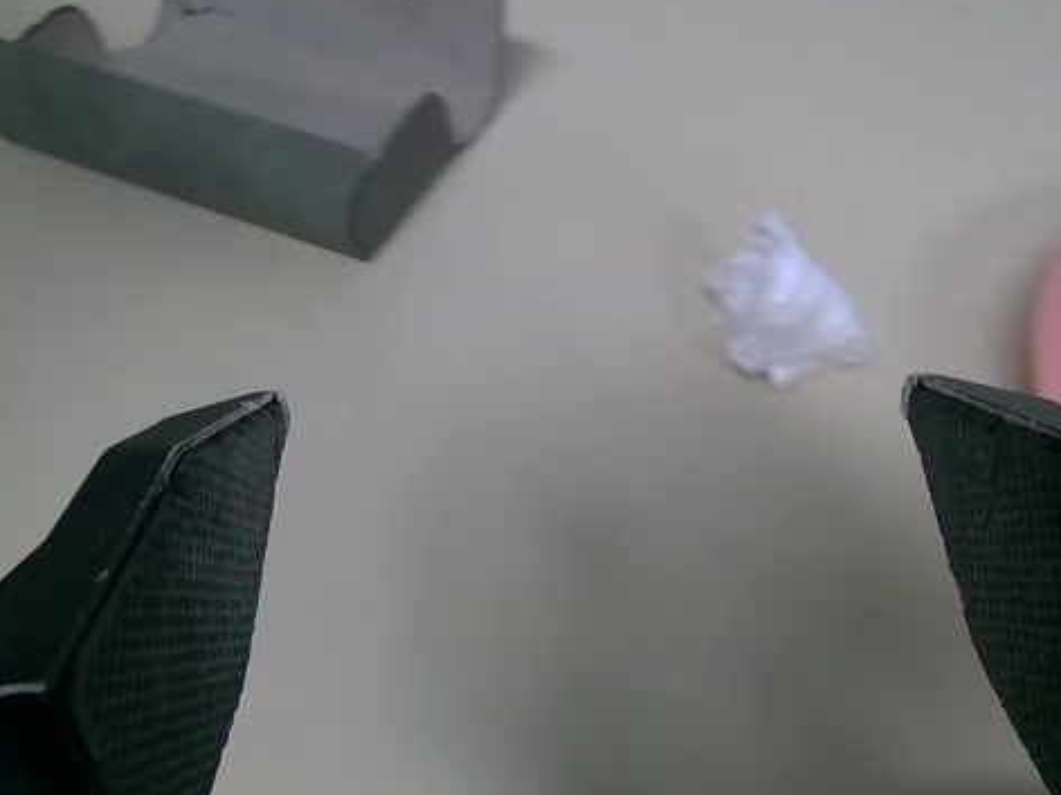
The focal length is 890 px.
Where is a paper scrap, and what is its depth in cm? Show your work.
Position in the image: (785, 306)
Edge pixels: (726, 257), (823, 369)
Span in the image = √((823 − 726)² + (369 − 257)²) = 148 px
Real span ≈ 3.9 cm
Depth = focal length × real span / span in the image = 890 × 3.9 / 148 = 23.5 cm
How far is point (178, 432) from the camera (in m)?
0.08
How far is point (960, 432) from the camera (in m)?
0.09
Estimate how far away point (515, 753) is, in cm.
17.0
